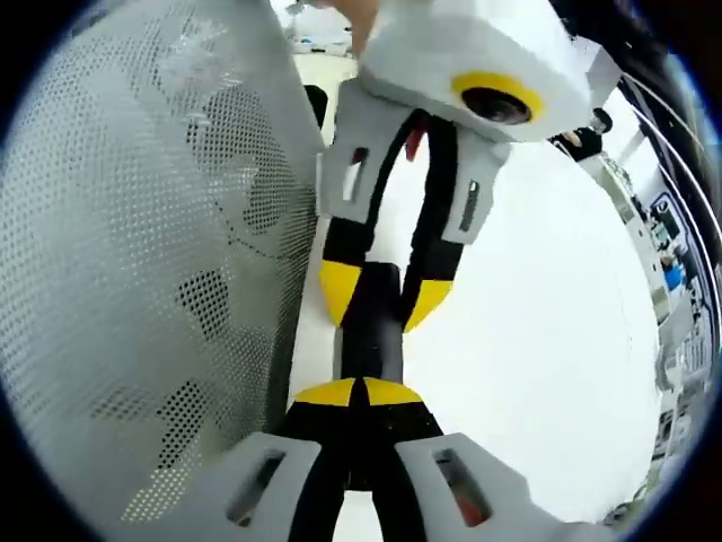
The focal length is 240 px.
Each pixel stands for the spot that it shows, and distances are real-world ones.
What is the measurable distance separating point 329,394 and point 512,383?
0.538 ft

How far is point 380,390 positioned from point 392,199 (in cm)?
17.8

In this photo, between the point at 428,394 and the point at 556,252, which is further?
the point at 556,252

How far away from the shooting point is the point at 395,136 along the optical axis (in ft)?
0.298

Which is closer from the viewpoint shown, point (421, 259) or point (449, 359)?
point (421, 259)

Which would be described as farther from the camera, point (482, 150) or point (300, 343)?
point (300, 343)

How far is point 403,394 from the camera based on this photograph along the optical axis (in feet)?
0.283

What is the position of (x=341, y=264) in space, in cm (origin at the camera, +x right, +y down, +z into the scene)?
(-0.8, -0.4, 11.9)

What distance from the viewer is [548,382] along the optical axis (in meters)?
0.157

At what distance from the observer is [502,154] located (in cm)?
9.3

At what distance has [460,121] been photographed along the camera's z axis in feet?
0.258

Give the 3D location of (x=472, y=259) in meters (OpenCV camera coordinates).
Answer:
(0.107, -0.012, 0.205)

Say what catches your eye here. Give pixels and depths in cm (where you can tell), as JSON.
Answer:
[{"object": "mesh panel", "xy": [148, 282]}, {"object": "remote", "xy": [363, 344], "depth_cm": 13.9}]

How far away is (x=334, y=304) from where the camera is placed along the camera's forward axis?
134 mm

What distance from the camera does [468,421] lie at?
13.7 centimetres

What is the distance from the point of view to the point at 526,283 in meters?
0.205

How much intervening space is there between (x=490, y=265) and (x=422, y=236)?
0.398 feet

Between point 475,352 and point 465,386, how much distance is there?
0.094ft
